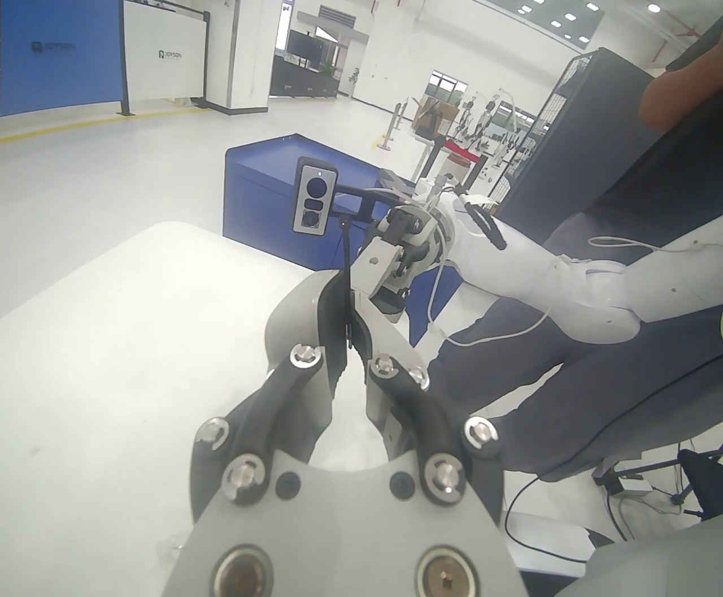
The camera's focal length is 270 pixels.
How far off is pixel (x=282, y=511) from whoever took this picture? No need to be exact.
That's 5 cm.
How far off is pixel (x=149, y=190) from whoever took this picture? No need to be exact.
That's 187 cm.
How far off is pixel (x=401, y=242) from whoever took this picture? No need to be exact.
That's 20 cm.
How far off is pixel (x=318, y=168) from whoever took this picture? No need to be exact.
That's 24 cm.
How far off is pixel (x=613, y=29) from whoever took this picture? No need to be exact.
That's 395 cm.
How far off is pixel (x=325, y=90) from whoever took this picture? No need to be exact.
That's 564 cm.
